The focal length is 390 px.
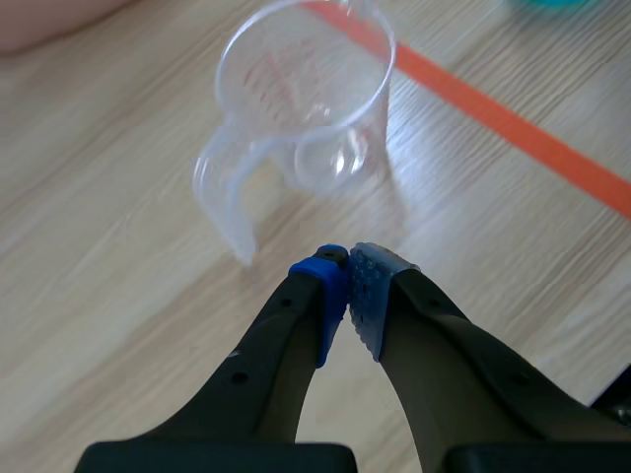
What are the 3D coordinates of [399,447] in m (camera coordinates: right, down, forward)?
(0.042, 0.105, 0.199)

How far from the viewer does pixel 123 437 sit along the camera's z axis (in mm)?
234

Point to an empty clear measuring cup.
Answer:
[305,89]

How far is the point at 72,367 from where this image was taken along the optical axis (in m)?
0.259

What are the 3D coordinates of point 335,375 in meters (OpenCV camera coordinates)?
(0.010, 0.074, 0.219)

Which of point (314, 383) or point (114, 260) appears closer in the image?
point (314, 383)

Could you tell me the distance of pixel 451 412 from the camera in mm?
74

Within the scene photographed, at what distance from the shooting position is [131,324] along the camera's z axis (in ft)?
0.854

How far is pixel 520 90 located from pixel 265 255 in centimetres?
20.2

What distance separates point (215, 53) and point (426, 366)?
342 millimetres

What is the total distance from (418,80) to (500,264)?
146 mm

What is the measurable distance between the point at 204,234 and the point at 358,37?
0.196 meters

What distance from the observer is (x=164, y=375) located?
0.794 feet

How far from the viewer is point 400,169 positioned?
0.839 ft

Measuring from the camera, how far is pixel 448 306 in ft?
0.282

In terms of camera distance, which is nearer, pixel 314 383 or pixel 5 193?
pixel 314 383

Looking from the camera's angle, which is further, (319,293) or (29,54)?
(29,54)

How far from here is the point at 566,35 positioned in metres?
0.264
